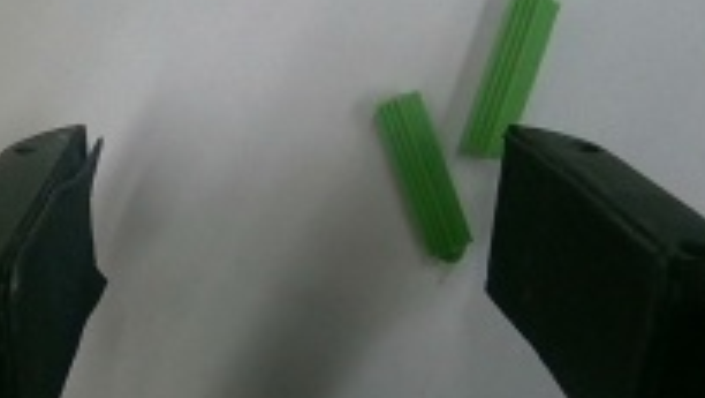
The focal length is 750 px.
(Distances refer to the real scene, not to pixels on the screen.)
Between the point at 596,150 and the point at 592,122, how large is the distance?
0.107 ft

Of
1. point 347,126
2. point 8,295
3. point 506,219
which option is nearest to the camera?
point 8,295

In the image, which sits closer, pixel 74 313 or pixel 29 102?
pixel 74 313

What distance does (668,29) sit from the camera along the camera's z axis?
0.122 m

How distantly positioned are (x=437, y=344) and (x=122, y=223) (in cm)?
5.4

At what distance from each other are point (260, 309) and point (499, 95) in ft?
0.165

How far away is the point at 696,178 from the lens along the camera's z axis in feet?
0.412

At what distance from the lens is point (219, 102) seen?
117mm

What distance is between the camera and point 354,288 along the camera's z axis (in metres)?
0.123

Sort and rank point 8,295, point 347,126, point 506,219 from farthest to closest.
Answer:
point 347,126 > point 506,219 > point 8,295

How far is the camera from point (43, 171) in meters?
0.081

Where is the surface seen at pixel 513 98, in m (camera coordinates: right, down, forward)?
(0.024, -0.015, 0.120)

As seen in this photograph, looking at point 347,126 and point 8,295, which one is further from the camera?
point 347,126

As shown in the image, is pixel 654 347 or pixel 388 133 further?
pixel 388 133

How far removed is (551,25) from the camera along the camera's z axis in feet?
0.393

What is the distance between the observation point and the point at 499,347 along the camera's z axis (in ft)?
0.415

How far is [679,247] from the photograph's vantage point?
75 mm

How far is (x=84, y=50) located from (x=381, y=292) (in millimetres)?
62

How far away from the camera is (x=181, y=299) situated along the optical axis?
0.121 m

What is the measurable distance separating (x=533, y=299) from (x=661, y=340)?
19mm

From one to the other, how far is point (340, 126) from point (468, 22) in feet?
0.082

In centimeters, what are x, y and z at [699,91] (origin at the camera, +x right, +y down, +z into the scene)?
(5.2, -1.6, 12.4)

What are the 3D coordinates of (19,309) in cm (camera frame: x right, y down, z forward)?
(-3.2, 1.1, 6.8)
